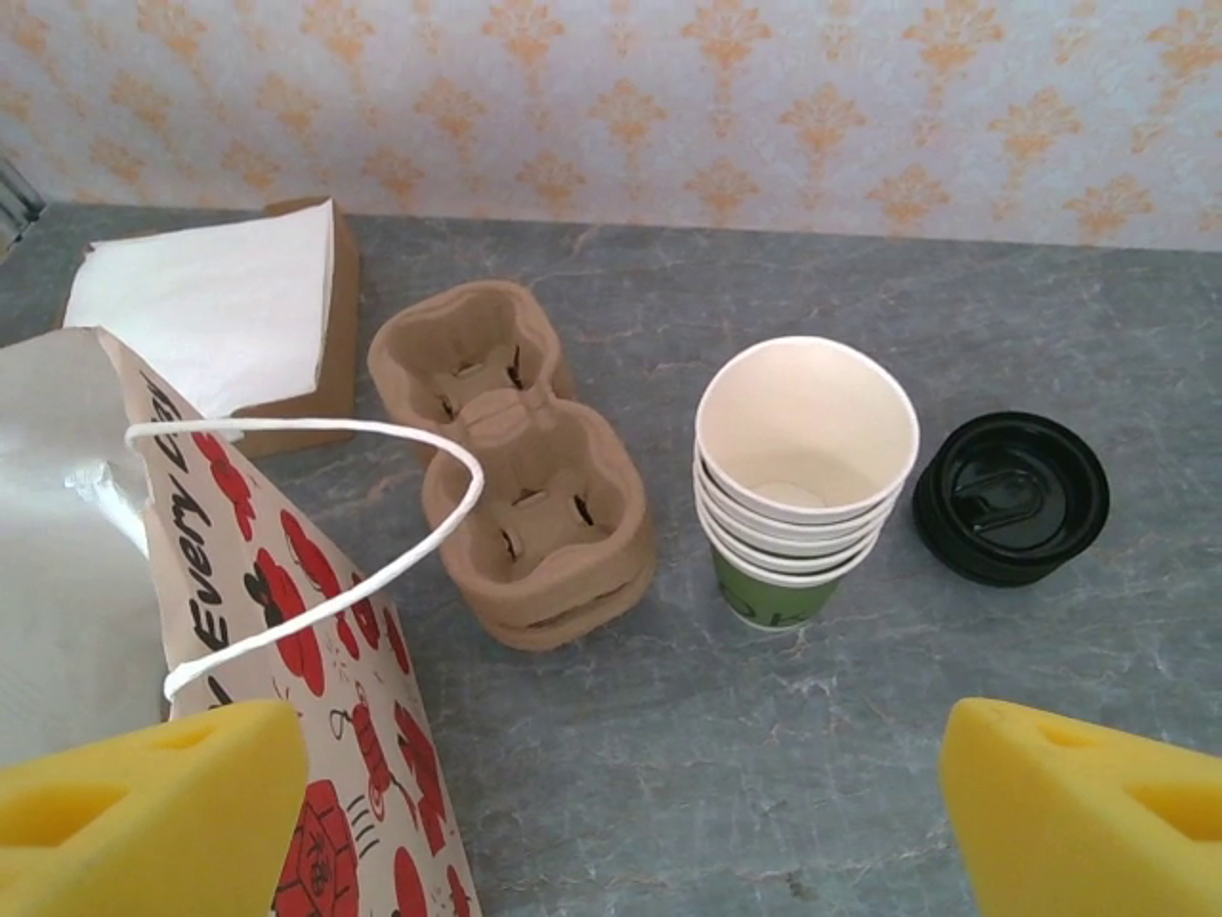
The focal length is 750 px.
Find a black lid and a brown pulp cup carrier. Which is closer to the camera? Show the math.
Black lid: at (1012, 497), depth ~ 41.9 cm
Brown pulp cup carrier: at (562, 554), depth ~ 35.8 cm
Compare the depths: 35.8 < 41.9
Closer to the camera: brown pulp cup carrier
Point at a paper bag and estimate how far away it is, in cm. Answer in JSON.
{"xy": [239, 562], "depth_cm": 24.4}
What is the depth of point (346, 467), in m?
0.53
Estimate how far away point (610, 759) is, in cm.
40.6
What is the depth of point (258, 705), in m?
0.09
